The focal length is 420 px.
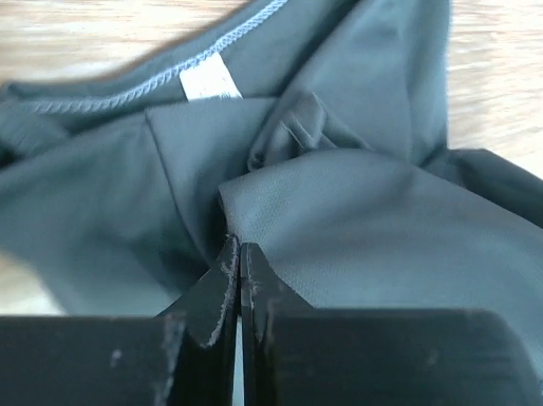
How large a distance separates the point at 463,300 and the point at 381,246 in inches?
1.41

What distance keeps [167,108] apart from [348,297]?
97mm

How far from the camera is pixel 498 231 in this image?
18.5cm

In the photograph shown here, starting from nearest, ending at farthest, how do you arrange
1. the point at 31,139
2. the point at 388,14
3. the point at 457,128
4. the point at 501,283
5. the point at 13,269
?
the point at 31,139 → the point at 13,269 → the point at 501,283 → the point at 388,14 → the point at 457,128

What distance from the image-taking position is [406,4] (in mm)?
211

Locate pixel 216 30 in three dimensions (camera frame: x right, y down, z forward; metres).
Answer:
(-0.023, -0.070, 0.166)

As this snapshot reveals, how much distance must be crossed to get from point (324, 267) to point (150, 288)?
0.07 m

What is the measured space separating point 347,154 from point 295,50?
0.177ft

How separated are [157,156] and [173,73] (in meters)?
0.03

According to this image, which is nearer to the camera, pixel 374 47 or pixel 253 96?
pixel 253 96

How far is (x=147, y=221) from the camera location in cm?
15.6

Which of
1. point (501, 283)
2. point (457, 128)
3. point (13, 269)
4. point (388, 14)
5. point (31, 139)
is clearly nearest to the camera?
point (31, 139)

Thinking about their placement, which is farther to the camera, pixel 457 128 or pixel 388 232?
pixel 457 128

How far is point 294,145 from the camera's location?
18.3cm

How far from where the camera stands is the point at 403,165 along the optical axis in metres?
0.20

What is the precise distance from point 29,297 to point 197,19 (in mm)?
125

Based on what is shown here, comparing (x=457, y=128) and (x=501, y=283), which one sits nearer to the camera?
(x=501, y=283)

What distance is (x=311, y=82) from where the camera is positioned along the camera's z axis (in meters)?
0.19

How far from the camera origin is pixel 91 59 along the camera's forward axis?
0.14 meters

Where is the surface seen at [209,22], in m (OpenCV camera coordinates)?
(-0.025, -0.073, 0.166)

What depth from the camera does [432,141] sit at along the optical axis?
25.7 centimetres

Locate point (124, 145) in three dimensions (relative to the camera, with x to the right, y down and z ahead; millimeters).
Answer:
(-53, -21, 145)

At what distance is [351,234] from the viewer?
6.60 inches
